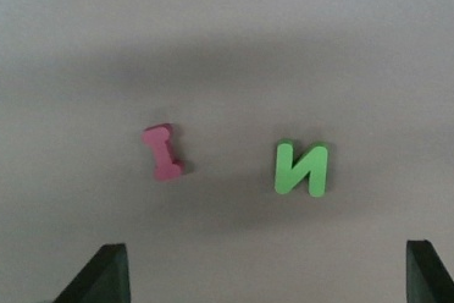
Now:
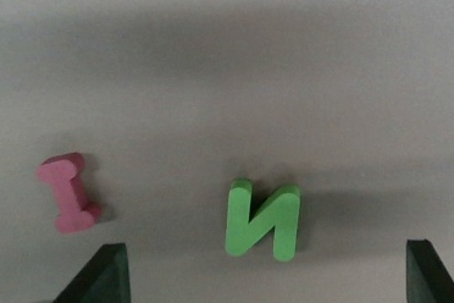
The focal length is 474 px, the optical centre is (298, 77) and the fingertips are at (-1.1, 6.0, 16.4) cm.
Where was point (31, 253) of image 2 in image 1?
[132, 197]
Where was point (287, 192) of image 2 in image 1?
[318, 146]
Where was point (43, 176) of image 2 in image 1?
[145, 139]
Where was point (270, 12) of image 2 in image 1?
[304, 21]
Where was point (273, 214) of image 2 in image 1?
[309, 163]
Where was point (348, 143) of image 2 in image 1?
[360, 111]
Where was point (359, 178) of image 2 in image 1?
[368, 137]
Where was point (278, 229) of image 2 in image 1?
[312, 173]
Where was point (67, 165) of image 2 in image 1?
[163, 131]
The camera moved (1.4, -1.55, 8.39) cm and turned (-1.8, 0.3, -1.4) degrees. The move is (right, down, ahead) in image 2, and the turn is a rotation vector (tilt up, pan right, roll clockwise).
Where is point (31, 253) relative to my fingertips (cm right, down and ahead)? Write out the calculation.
Match in image 1: (132, 197)
Lens distortion: small
Without the rotation = (132, 197) rotated by (1.8, -0.3, 1.4) degrees = (128, 177)
Parallax in x = 128 - 31 = 97 px
Pixels from centre = 128 - 298 = -170 px
Depth = (focal length · move right - pixels from centre · move ahead) / parallax = (474 · 1.4 - (-170) · 8.39) / 97 = (663.6 - (-1426.3)) / 97 = 2089.9 / 97 = 21.5 cm
Right of the camera ≈ -12.3 cm
Down from the camera ≈ 8.1 cm
Offset = (right, down, depth) - fingertips = (-12.3, 8.1, 21.5) - (-1.1, 6.0, 16.4) = (-11.2, 2.1, 5.1) cm
Would closing now pinch that exact spot? no
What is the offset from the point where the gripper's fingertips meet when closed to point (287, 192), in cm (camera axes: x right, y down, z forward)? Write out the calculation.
Match in image 1: (318, 146)
Lens distortion: small
Without the rotation = (318, 146) rotated by (1.8, -0.3, 1.4) degrees = (314, 131)
Parallax in y = 131 - 192 = -61 px
Pixels from centre = 131 - 77 = 54 px
Depth = (focal length · move down - pixels from centre · move ahead) / parallax = (474 · (-1.55) - 54 · 8.39) / (-61) = (-734.7 - 453.06) / (-61) = -1187.76 / (-61) = 19.5 cm
Right of the camera = (x - centre x) · depth / focal length = (287 - 298) · 19.5 / 474 = -0.5 cm
Down from the camera = (y - centre y) · depth / focal length = (192 - 77) · 19.5 / 474 = 4.7 cm
Offset = (right, down, depth) - fingertips = (-0.5, 4.7, 19.5) - (-1.1, 6.0, 16.4) = (0.6, -1.3, 3.1) cm
Would closing now pinch that exact spot? no
